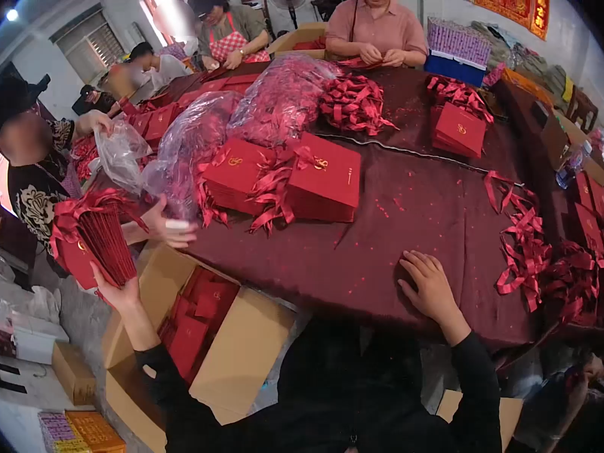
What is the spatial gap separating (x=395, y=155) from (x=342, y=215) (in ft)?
0.763

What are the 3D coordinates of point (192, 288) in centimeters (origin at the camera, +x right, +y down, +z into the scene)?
(-43.5, 24.7, 83.2)

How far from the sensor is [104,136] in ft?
1.652

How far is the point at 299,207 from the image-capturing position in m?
0.478

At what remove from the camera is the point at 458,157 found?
1.599ft

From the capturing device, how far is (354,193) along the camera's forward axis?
1.525 feet

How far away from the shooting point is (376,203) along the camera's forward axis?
499mm

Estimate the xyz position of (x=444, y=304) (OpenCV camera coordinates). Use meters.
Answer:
(0.249, 0.135, 0.330)

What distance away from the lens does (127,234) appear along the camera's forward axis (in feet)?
1.655

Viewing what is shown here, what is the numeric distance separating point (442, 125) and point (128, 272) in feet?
2.593

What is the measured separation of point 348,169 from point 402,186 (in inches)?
5.80

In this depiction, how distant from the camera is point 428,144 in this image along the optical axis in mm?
545

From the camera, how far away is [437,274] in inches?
14.55

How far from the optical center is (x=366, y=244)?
0.467m

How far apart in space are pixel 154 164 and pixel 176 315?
0.579 metres

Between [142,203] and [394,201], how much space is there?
30.07 inches

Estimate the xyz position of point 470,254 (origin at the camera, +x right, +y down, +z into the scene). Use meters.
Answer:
(0.366, 0.060, 0.404)

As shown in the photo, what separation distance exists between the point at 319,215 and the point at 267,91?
0.381 metres
